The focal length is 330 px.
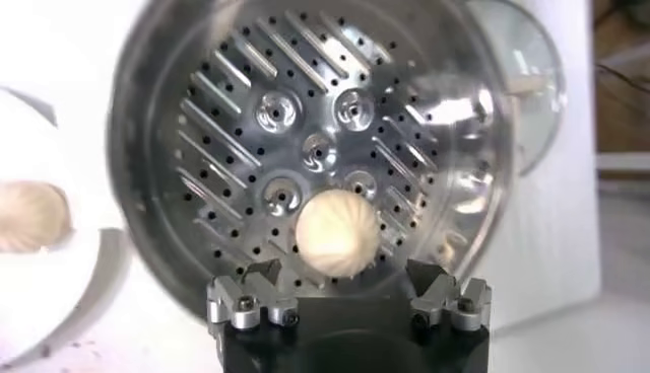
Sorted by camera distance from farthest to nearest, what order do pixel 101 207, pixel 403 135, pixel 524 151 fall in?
pixel 524 151
pixel 101 207
pixel 403 135

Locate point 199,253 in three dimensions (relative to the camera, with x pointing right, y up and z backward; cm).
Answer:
(-10.5, -5.3, -26.8)

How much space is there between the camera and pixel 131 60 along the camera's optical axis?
193mm

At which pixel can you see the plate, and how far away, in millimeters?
(60,293), 357 millimeters

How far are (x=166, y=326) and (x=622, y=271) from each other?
0.84 m

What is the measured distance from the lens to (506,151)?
0.895ft

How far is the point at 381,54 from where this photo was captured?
1.026 ft

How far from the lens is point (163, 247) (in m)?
0.23

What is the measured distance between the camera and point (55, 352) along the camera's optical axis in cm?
37.8

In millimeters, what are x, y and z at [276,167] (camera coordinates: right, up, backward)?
(-45, 18, -290)

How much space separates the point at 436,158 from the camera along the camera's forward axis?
33.7cm

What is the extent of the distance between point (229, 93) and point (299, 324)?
0.658 ft

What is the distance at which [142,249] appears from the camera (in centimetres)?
20.5

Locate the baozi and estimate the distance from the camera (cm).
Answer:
[337, 233], 26.9 cm

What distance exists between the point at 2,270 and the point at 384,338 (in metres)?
0.43

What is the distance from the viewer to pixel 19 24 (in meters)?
0.35

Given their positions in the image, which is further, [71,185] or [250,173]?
[71,185]

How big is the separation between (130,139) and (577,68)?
678 millimetres

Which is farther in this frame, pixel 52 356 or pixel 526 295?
pixel 526 295
